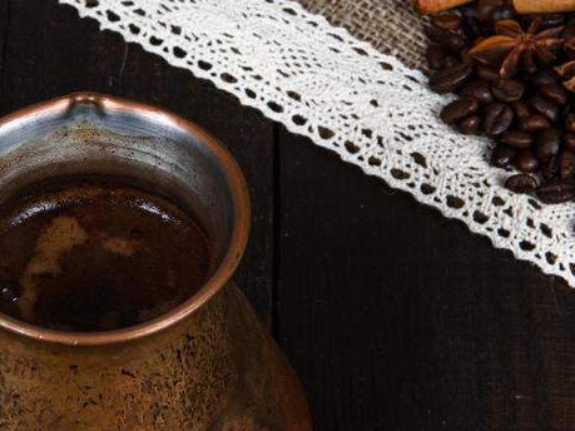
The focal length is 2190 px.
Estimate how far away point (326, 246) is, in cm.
57.8
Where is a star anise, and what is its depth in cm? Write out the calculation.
Location: (518, 46)
Edges: (470, 54), (561, 39)
Size in pixels = √((561 − 470)² + (54 − 39)²) = 92 px
True size ≈ 2.6 cm
Distance from the camera = focal length × true size / size in pixels = 2190 × 2.6 / 92 = 61.9 cm
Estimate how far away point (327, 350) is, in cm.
55.4
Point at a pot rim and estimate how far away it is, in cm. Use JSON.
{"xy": [113, 333], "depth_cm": 42.7}
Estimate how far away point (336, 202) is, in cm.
58.9
